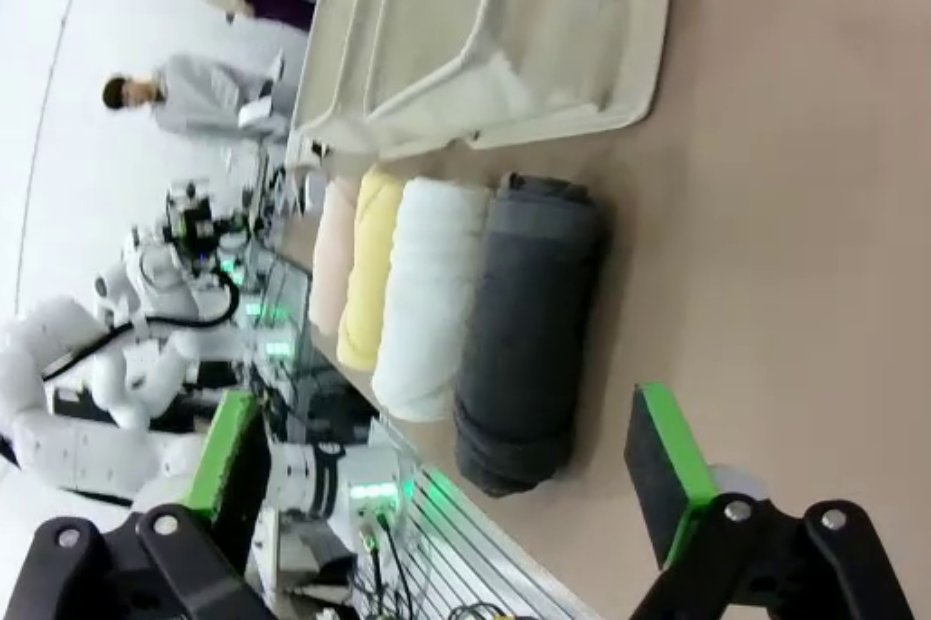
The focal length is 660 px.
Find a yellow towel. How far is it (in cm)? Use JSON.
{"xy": [378, 203], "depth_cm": 69.8}
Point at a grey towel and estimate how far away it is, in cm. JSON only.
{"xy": [516, 402], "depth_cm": 39.8}
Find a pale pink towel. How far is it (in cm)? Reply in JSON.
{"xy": [335, 234], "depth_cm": 87.4}
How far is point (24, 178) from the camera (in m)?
3.975
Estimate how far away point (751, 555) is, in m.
0.089
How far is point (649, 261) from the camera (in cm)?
39.0
